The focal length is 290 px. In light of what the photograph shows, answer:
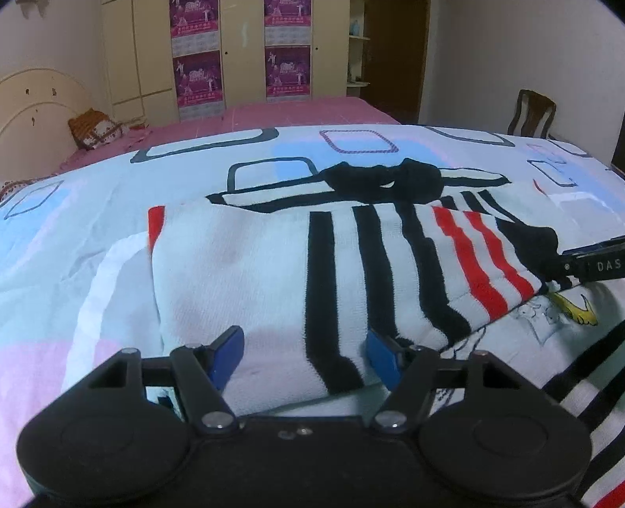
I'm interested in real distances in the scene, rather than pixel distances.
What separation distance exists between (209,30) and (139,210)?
2.346 metres

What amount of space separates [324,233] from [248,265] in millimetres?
62

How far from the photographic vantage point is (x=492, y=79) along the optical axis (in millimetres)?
2057

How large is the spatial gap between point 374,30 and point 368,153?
304.1 centimetres

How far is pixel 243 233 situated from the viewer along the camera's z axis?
218mm

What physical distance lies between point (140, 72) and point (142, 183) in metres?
2.287

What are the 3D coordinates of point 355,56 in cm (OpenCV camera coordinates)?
(44.8, -203.5, 249.9)

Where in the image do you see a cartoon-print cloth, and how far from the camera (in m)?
(548,314), 0.173 m

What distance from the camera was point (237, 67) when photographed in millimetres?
2004

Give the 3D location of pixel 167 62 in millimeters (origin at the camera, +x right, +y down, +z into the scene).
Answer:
(-1140, -1555, 1769)

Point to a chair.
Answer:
(532, 113)

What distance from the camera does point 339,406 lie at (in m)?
0.129

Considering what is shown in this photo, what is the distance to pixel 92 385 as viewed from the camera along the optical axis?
6.3 cm

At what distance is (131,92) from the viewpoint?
5.892ft

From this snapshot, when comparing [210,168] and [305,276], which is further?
[210,168]

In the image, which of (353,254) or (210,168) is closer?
(353,254)

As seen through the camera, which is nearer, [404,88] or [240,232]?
[240,232]

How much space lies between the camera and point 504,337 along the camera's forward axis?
6.31 inches

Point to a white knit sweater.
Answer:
[252,275]

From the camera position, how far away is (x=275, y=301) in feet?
0.581
